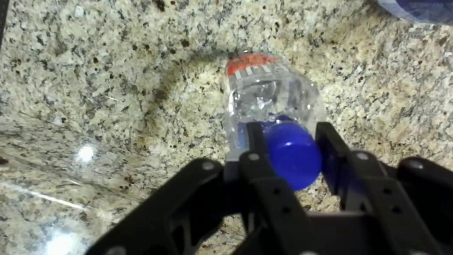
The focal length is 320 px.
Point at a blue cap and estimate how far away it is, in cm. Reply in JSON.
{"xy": [293, 149], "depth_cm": 15.4}
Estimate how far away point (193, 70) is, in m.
0.320
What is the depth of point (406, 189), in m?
0.116
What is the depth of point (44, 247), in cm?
24.5
